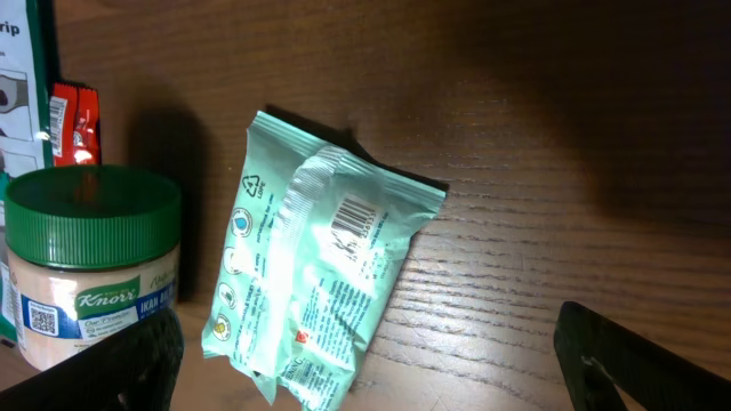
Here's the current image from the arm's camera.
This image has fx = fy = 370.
Is the surface at x=42, y=277 nearer to the camera than the surface at x=110, y=183, or the other way round? surface at x=42, y=277
Please report the distance between the lens and the surface at x=61, y=228. Use centimetres. 14.2
Give the depth of the surface at x=45, y=246 relative to the camera. Use centimetres. 14.3
What's the distance from my viewpoint to the surface at x=96, y=260 (centimetres)? 14.9
Depth to the surface at x=430, y=333, please. Use centimetres. 16.0
distance the surface at x=45, y=246 and the surface at x=110, y=183
Use centimetres. 4.1
